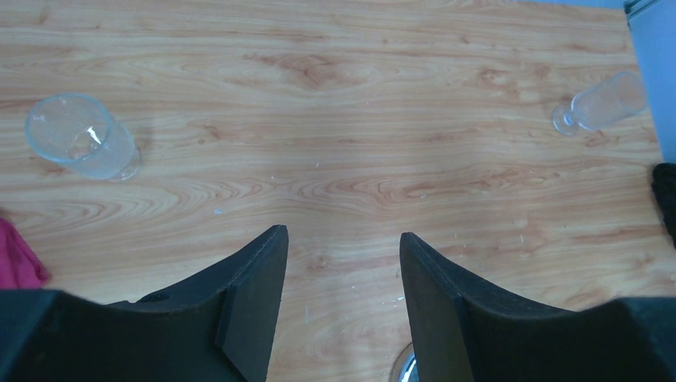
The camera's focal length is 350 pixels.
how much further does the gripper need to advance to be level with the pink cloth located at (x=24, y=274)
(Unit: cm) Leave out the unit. 7.9
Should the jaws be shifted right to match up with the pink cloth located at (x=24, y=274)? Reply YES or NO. NO.
